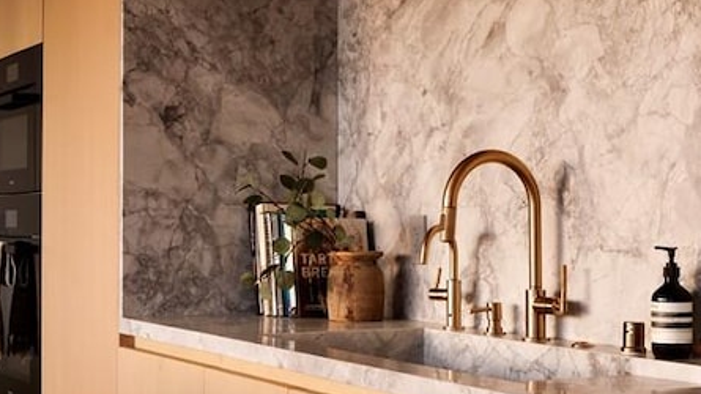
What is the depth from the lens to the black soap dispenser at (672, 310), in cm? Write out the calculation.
Opposite edges: (672, 247), (672, 359)
Real span parallel to the image plane ≈ 19.0 cm
Apparent span = 359 - 247 = 112 px
Focal length ≈ 1430 px
Distance = focal length · real span / apparent span = 1430 · 19.0 / 112 = 242.6 cm
